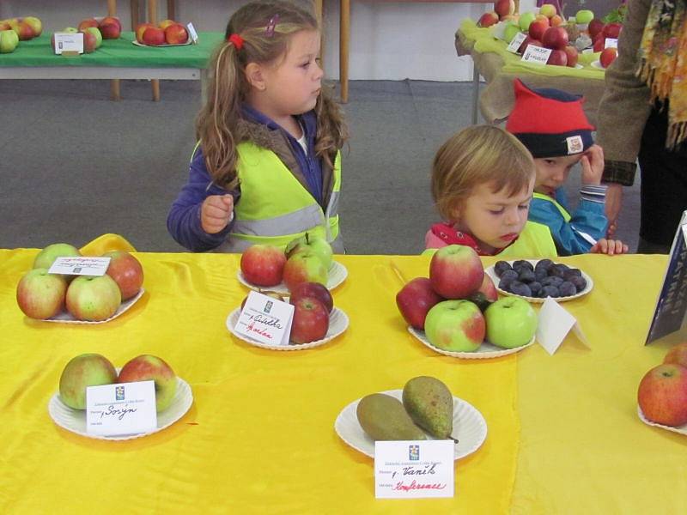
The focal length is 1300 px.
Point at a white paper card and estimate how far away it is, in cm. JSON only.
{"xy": [414, 469], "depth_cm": 145.9}
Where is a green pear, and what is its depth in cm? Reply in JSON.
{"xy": [386, 419], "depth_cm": 150.8}
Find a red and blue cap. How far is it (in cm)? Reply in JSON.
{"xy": [550, 122], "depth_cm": 251.1}
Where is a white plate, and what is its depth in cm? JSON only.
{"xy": [461, 427], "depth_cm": 157.4}
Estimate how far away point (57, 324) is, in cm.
186.0
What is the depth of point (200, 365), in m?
1.744
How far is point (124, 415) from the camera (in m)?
1.559
